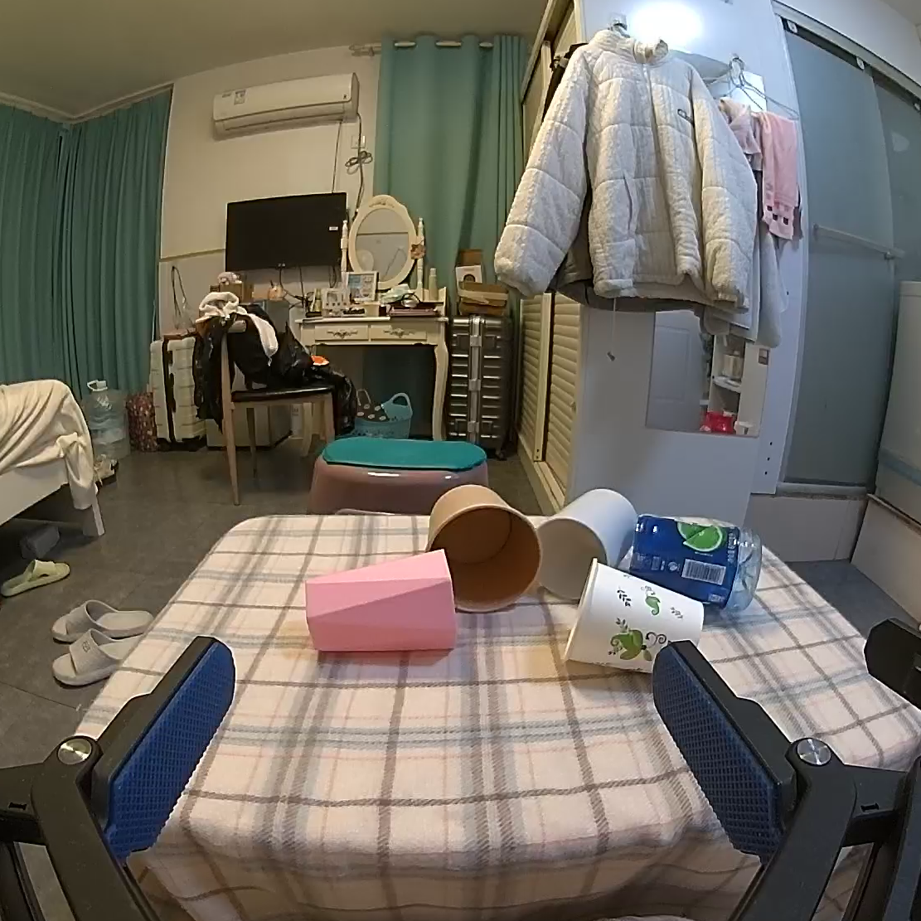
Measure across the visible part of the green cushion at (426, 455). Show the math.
Real span ≈ 31.3 cm
Endpoints: (324, 450), (485, 458)
Span in pixels = sqrt((485 - 324)^2 + (458 - 450)^2) = 161 px
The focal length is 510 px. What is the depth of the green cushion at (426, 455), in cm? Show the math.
Depth = focal length * real span / span in pixels = 510 * 31.3 / 161 = 99.1 cm
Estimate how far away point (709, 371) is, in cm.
144.0
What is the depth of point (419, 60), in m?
2.166
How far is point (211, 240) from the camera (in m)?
2.619
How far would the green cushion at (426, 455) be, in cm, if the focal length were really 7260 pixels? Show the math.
Depth = focal length * real span / span in pixels = 7260 * 31.3 / 161 = 1411.4 cm
